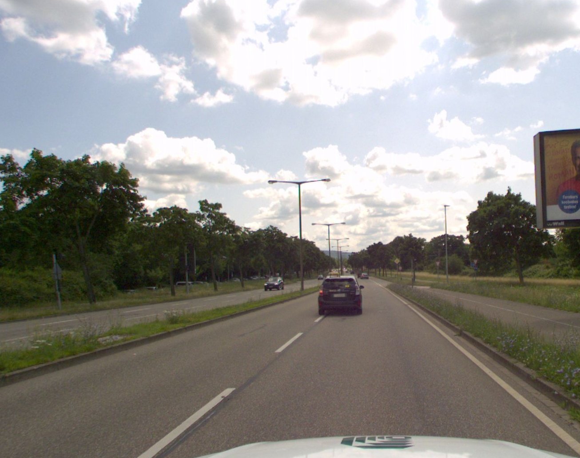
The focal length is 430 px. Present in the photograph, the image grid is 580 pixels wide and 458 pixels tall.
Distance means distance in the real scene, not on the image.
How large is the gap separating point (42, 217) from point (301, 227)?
1891 centimetres

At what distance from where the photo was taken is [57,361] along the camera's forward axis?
7989mm

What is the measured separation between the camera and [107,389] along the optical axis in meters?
6.35

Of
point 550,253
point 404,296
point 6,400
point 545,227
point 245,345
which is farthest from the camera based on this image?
point 550,253

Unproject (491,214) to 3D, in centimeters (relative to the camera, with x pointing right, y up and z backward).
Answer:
(2551, 196, -5078)

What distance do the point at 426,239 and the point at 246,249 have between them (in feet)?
93.6

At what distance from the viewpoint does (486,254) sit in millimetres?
50653

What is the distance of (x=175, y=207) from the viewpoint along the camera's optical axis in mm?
43081

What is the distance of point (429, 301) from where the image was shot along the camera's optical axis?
1696cm

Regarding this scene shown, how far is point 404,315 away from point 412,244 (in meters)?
54.7

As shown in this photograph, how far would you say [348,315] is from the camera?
16150 millimetres

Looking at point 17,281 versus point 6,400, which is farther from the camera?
point 17,281

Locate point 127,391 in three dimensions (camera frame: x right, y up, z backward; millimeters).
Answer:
(-2139, -2206, -6187)

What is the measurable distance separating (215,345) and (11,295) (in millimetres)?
29270

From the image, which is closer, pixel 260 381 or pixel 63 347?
pixel 260 381

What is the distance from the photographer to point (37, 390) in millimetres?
6436

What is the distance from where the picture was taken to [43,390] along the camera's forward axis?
257 inches

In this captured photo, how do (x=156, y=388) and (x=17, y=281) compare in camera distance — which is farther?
(x=17, y=281)

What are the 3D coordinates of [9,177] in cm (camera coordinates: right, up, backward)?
(-1690, 293, -3108)

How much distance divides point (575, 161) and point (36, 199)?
31.9 m

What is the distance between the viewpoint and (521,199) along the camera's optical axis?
146ft

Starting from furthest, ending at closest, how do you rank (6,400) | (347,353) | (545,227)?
(545,227) → (347,353) → (6,400)

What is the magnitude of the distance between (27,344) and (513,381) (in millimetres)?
8862
